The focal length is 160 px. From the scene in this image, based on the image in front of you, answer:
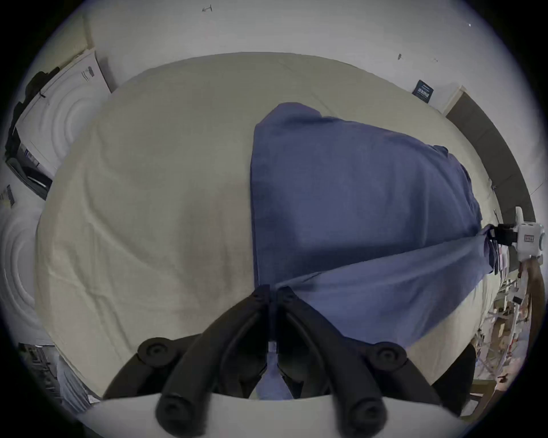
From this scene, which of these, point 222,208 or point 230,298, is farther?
point 222,208

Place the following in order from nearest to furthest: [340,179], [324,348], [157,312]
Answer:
[324,348] < [157,312] < [340,179]

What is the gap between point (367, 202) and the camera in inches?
7.25

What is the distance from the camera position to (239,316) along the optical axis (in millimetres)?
72

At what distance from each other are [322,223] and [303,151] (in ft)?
0.306

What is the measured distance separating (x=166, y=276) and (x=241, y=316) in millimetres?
109

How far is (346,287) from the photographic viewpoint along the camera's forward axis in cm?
16.1

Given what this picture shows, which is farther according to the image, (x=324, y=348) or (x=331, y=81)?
(x=331, y=81)

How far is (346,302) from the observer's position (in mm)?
161

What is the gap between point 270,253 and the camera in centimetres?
15.8

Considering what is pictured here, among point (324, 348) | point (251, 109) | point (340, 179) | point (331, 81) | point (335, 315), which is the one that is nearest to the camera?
point (324, 348)

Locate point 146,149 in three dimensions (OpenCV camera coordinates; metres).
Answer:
(-0.197, -0.108, 0.183)

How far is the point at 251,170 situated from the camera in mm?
180

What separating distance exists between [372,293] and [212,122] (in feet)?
1.071

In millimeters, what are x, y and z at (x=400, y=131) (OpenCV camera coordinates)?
(285, -201, 255)

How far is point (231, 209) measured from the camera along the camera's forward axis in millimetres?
160

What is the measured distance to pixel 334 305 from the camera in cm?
16.0

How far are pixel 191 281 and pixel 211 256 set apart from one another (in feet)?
0.104

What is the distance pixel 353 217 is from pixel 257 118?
19.6 centimetres

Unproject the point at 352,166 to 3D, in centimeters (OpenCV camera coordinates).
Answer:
(10.4, -7.1, 19.2)

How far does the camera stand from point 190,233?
0.149 meters

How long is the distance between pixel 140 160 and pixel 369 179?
331 millimetres
